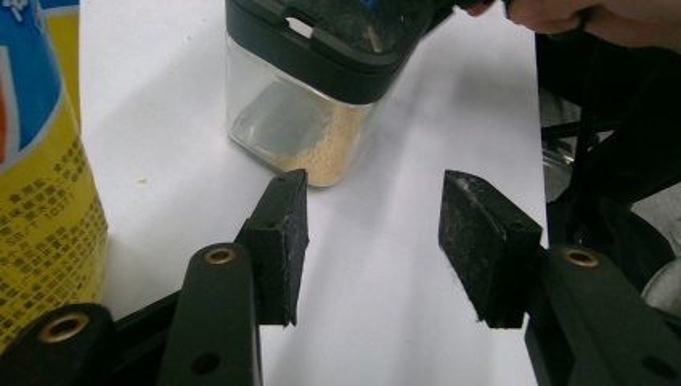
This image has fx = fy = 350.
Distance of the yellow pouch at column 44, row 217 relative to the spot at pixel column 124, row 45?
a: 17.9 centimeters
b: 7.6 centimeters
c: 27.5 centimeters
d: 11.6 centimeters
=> a: 17.9 centimeters
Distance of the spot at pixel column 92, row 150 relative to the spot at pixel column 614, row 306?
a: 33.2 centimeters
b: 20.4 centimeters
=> b: 20.4 centimeters
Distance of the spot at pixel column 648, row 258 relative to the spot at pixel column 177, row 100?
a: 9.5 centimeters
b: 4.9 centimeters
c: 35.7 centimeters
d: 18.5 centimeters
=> c: 35.7 centimeters
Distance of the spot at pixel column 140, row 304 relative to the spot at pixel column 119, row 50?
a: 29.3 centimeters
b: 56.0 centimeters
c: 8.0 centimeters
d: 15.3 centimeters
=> d: 15.3 centimeters
